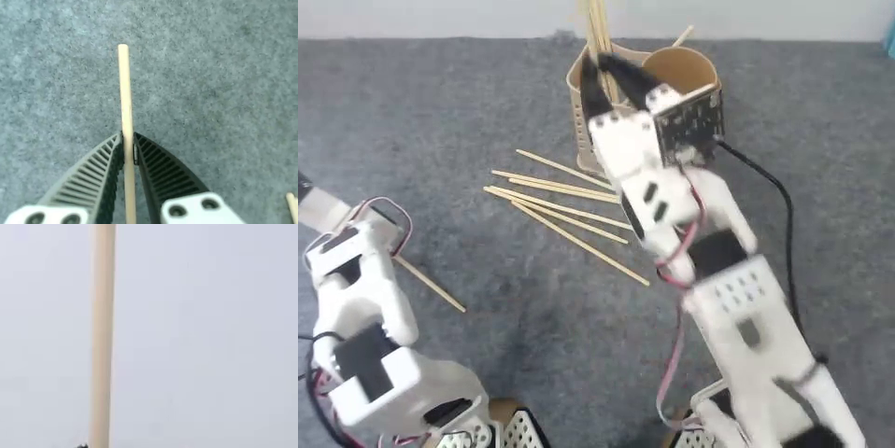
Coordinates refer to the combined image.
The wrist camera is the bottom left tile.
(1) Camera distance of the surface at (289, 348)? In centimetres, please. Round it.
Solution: 41
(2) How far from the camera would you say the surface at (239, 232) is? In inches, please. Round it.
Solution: 16
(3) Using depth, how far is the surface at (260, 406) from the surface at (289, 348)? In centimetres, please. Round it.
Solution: 7
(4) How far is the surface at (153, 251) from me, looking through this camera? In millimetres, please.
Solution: 447
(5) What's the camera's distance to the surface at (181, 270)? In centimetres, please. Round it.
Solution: 44
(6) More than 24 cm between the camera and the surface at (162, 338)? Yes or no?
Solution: Yes
